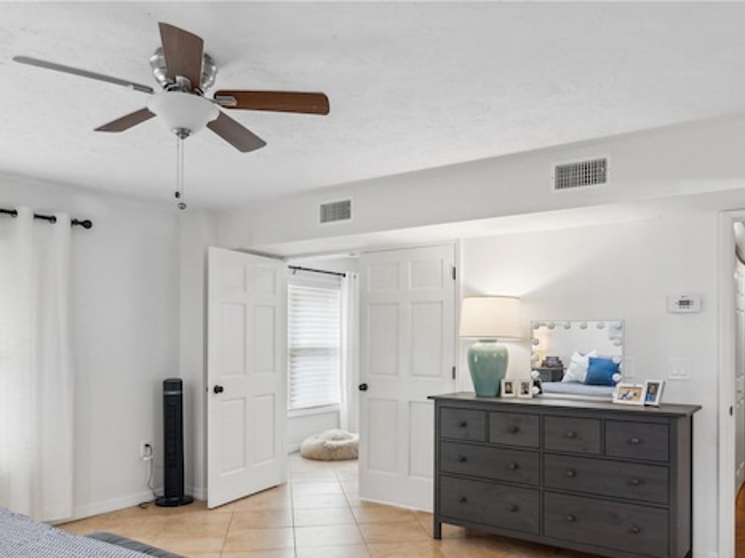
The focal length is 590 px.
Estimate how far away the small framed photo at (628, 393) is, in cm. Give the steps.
Opposite edges: (612, 392), (644, 395)
Actual size ≈ 18.9 cm
Size in pixels = sqrt((644 - 612)^2 + (395 - 392)^2) = 32 px
Distance from the camera = focal length * actual size / size in pixels = 590 * 18.9 / 32 = 348.5 cm
